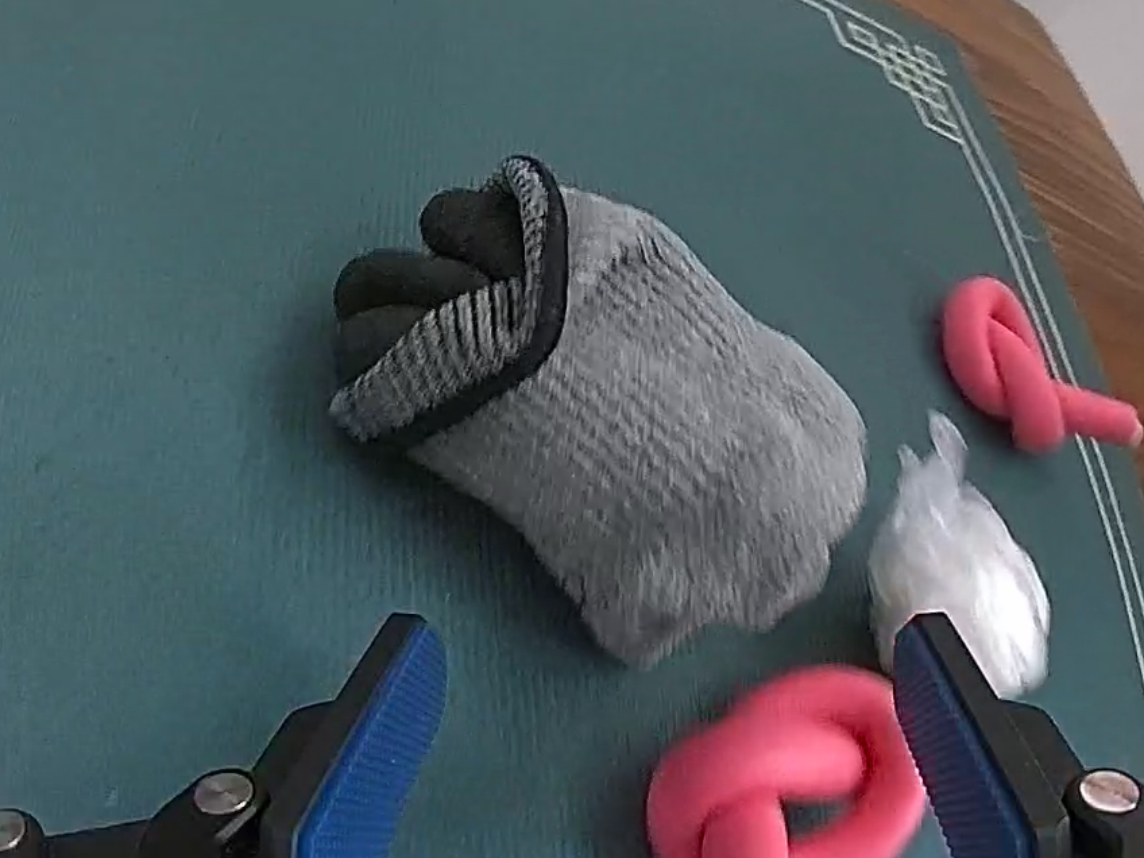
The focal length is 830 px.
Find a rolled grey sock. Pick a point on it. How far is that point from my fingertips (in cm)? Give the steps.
Where the fingertips would meet: at (664, 618), depth ≈ 13.1 cm
Rolled grey sock: at (617, 425), depth ≈ 13.1 cm
Forward = object depth - fingertip depth = 13.1 - 13.1 = 0.0 cm
Right of the fingertips ≈ -0.7 cm
Down from the fingertips ≈ -3.1 cm
Distance = sqrt(forward^2 + right^2 + down^2) = sqrt(0.0^2 + (-0.7)^2 + (-3.1)^2) = 3.2 cm
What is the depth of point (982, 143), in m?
0.367
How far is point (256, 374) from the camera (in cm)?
13.9
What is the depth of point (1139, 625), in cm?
26.6
